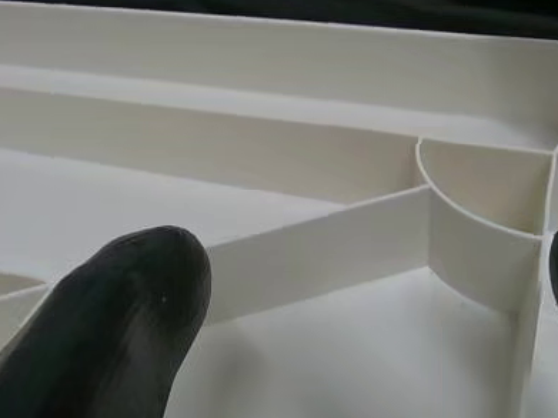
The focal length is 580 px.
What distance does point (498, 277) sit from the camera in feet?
0.479

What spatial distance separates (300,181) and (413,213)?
57 millimetres

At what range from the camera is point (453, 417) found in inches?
5.35

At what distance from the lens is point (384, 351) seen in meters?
0.153

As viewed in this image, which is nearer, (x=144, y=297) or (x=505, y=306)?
(x=144, y=297)

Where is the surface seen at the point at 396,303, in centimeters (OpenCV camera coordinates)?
(3.3, 2.7, 16.2)

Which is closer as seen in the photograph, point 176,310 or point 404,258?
point 176,310

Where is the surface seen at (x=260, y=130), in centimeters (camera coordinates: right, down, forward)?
(-0.6, -2.7, 20.4)

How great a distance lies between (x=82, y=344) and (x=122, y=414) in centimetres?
1.1

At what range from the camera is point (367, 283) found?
0.168 m

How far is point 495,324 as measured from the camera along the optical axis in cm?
15.1

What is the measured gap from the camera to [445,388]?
5.58 inches

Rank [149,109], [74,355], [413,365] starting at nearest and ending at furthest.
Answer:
[74,355] → [413,365] → [149,109]

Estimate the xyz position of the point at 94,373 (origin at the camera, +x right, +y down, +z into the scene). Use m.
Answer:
(-0.020, 0.018, 0.065)

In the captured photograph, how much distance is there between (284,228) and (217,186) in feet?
0.207

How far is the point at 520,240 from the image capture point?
0.439ft

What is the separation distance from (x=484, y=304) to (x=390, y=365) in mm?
32

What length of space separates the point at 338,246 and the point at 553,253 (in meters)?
0.070

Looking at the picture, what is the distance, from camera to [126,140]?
0.227 meters

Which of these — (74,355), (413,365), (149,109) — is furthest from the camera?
(149,109)

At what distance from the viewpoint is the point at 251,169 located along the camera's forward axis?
0.208 metres

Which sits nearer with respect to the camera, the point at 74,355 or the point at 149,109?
the point at 74,355

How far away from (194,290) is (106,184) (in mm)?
142
